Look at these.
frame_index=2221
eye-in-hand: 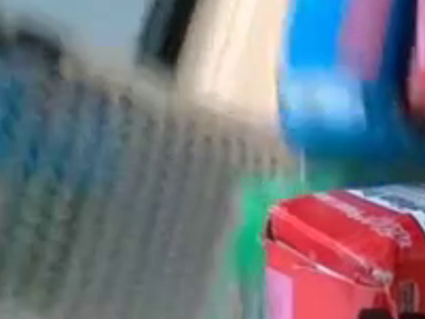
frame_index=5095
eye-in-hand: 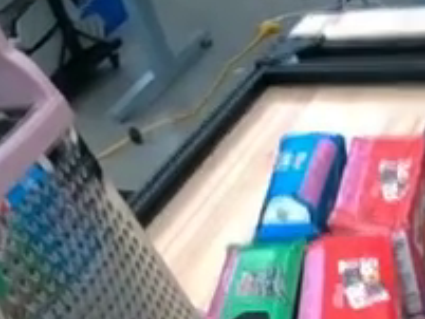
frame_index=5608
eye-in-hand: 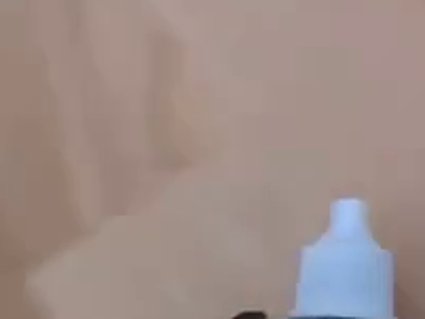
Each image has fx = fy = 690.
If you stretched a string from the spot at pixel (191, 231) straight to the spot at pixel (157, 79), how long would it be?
~0.031 metres
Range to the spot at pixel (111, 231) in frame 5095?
~0.388 metres
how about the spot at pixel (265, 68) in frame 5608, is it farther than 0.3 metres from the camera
nope
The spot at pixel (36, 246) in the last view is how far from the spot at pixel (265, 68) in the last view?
~0.053 metres
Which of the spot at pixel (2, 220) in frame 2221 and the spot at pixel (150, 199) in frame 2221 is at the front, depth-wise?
the spot at pixel (2, 220) in frame 2221
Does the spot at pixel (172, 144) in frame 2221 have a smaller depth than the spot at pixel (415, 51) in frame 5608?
nope
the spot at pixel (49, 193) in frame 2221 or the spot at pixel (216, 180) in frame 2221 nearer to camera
the spot at pixel (49, 193) in frame 2221
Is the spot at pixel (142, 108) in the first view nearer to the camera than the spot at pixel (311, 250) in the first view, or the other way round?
the spot at pixel (311, 250) in the first view
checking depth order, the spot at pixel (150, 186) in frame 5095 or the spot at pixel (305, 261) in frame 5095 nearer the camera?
the spot at pixel (305, 261) in frame 5095
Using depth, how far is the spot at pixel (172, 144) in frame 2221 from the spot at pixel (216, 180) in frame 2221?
~0.025 metres
